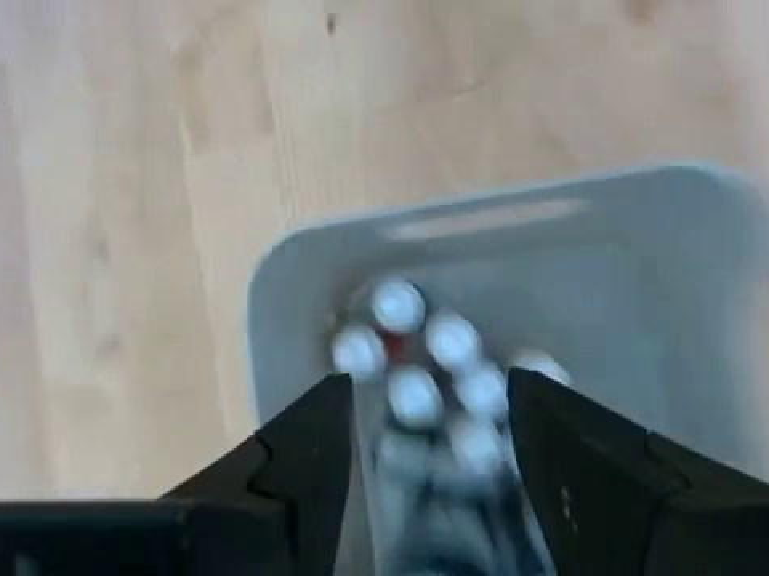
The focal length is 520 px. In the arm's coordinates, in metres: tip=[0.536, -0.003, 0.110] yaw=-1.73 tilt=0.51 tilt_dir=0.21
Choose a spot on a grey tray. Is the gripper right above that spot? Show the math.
Grey tray: pixel (601, 269)
Spot straight below the gripper: (452, 372)
Gap right in the picture: about 0.057 m
Gap up in the picture: about 0.038 m
Picture right, in the arm's axes = (cos(yaw), sin(yaw)) = (cos(-1.73), sin(-1.73)) = (-0.159, -0.987)
Picture up, in the arm's axes = (-sin(yaw), cos(yaw)) = (0.987, -0.159)
Move = gap right * picture right + gap up * picture up = 0.057 * (-0.159, -0.987) + 0.038 * (0.987, -0.159) = (0.028, -0.062) m
Goal = tip + move = (0.536, -0.003) + (0.028, -0.062) = (0.564, -0.065) m
Length of the move = sqrt(0.028^2 + (-0.062)^2) = 0.068 m
Lined up (within 0.02 m)? 0.068 >= 0.02, so no
